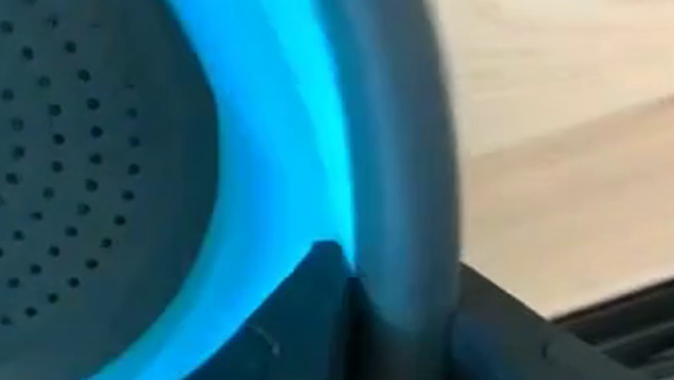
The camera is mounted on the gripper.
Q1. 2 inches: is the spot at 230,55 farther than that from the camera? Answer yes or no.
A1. yes

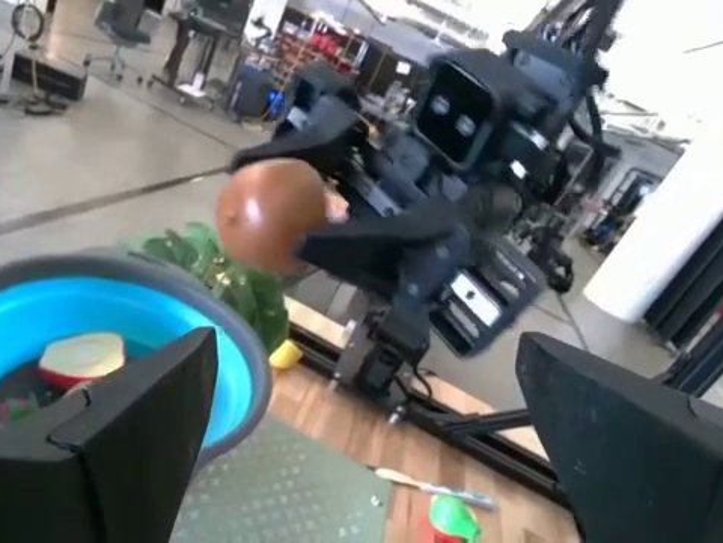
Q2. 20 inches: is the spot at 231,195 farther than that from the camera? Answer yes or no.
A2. no

